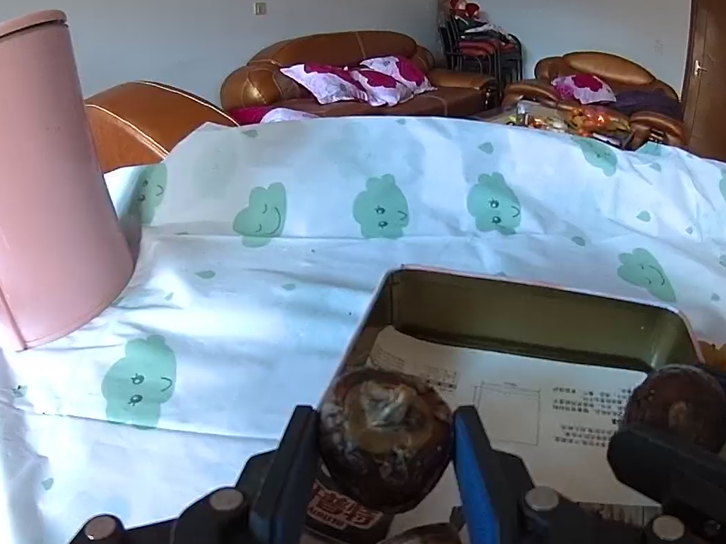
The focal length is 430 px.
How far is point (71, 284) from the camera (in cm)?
23.6
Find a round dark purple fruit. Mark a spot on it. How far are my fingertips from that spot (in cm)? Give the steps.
Where the fingertips would meet: at (383, 422), depth ≈ 13.1 cm
Round dark purple fruit: at (383, 424), depth ≈ 10.5 cm
Ahead = object depth - fingertip depth = 10.5 - 13.1 = -2.6 cm
Right of the fingertips ≈ 0.0 cm
Down from the fingertips ≈ -0.6 cm
Distance = √(ahead² + right² + down²) = √((-2.6)² + 0.0² + (-0.6)²) = 2.7 cm
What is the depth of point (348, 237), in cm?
32.5
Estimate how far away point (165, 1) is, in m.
1.710
